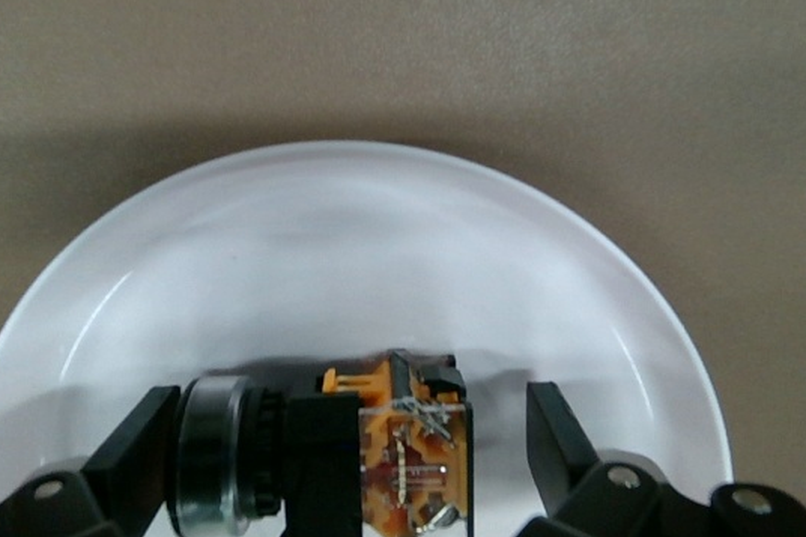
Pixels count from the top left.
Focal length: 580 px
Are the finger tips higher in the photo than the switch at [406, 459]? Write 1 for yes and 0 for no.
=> 1
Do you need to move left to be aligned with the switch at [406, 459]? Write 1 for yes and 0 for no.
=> 0
